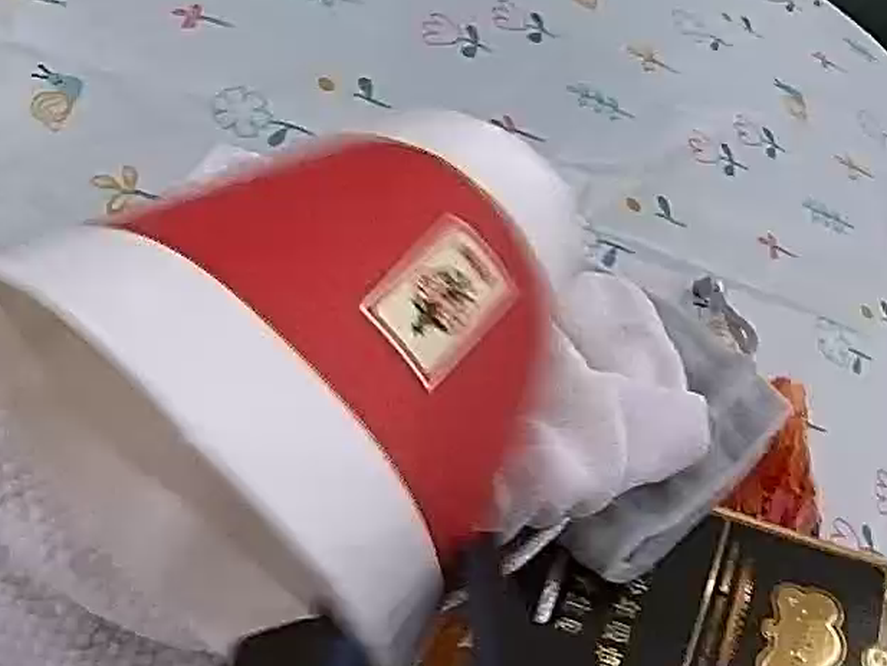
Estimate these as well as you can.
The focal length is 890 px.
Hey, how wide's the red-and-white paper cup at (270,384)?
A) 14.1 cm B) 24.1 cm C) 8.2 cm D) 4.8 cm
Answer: C) 8.2 cm
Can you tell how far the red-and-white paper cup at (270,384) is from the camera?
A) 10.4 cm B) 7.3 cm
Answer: A) 10.4 cm
